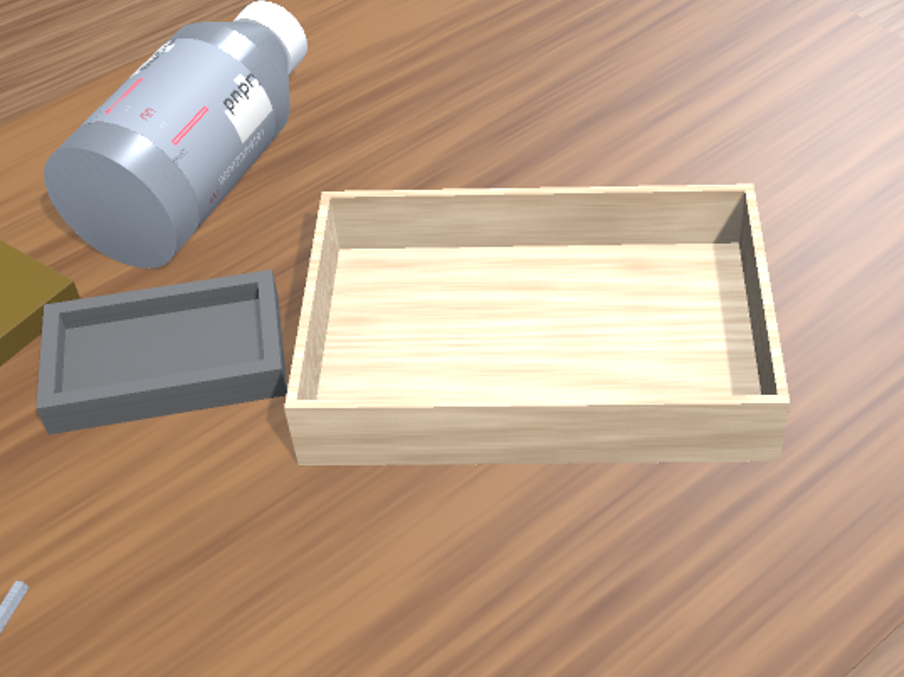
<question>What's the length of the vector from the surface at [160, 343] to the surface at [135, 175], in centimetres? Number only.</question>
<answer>5.7</answer>
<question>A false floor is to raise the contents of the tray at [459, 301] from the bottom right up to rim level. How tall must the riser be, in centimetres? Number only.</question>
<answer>2.5</answer>
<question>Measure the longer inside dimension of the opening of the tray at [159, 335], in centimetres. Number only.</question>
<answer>6.7</answer>
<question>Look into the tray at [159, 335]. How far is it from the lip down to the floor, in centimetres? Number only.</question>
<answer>0.8</answer>
